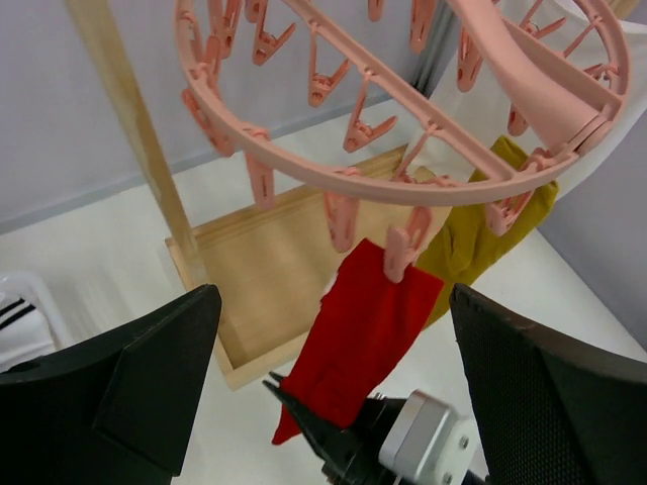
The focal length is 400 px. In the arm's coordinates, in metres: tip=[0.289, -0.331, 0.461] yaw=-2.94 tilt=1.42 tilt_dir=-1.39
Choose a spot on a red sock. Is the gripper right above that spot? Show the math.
Red sock: at (369, 323)
Going straight down, the gripper lands at: (305, 386)
Offset right in the image ≈ 0.039 m
Offset up in the image ≈ 0.031 m
Image right, in the arm's axes = (cos(yaw), sin(yaw)) = (cos(-2.94), sin(-2.94)) = (-0.980, -0.200)
Image up, in the arm's axes = (-sin(yaw), cos(yaw)) = (0.200, -0.980)
Move = offset right · image right + offset up · image up = 0.039 · (-0.980, -0.200) + 0.031 · (0.200, -0.980) = (-0.032, -0.038) m
New position = tip + move = (0.289, -0.331) + (-0.032, -0.038) = (0.257, -0.369) m
Length of the move = √((-0.032)² + (-0.038)²) = 0.050 m
Lined up (within 0.02 m)? 0.050 ≥ 0.02, so no
